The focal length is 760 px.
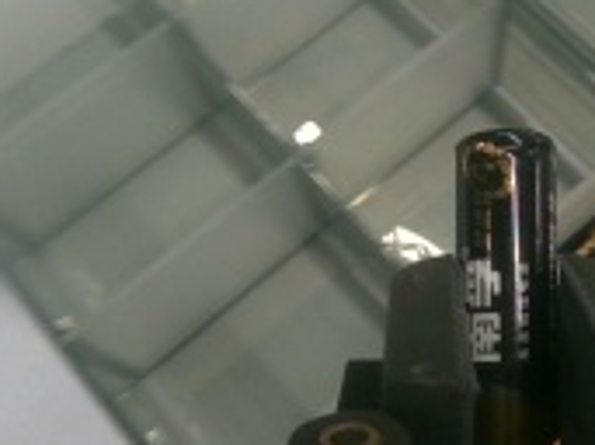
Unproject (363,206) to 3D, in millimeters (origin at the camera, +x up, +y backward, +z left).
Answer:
(4, -207, -18)

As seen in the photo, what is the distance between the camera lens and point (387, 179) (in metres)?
0.209

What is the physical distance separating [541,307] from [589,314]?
0.012 meters

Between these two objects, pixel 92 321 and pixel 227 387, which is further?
pixel 227 387

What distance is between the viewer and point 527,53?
0.641ft

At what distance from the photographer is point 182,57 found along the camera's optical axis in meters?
0.199

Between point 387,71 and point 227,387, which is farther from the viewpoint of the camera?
point 387,71

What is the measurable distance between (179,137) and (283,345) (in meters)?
0.068

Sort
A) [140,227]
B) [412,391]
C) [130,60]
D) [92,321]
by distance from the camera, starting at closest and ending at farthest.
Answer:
[412,391], [92,321], [130,60], [140,227]

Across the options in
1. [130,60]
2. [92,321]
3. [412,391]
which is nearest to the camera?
[412,391]

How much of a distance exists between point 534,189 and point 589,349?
2.6 centimetres

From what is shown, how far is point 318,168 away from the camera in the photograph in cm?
17.5

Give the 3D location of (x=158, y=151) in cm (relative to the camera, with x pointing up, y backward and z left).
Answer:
(1.9, -22.2, 3.7)

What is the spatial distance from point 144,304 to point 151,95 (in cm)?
5.8

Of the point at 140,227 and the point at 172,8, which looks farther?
the point at 140,227

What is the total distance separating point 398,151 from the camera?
0.664 ft

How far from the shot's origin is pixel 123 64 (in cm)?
19.0

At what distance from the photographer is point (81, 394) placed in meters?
0.204

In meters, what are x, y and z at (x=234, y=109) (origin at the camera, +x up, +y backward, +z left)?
(0.031, -0.220, 0.016)

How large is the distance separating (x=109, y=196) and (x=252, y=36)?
0.059 m

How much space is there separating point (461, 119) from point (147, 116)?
3.28 inches

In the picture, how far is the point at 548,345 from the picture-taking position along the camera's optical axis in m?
0.094

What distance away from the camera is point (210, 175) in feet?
0.719
